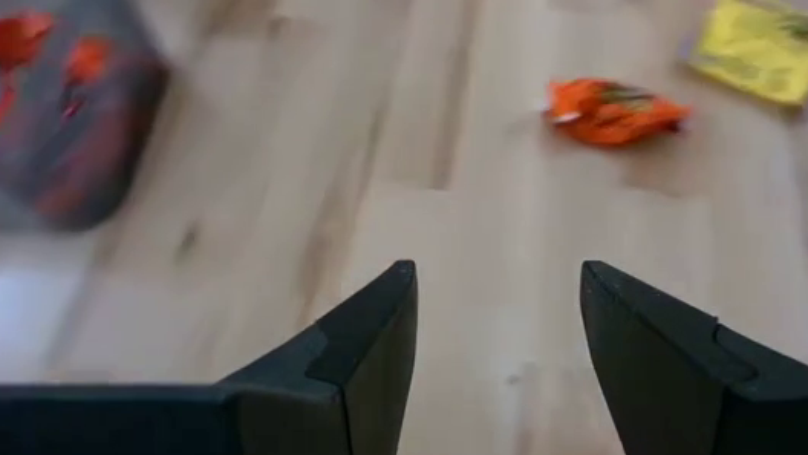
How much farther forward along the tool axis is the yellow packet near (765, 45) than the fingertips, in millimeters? Approx. 202 millimeters
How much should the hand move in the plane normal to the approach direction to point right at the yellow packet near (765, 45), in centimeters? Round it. Right 17 centimeters, then up 4 centimeters
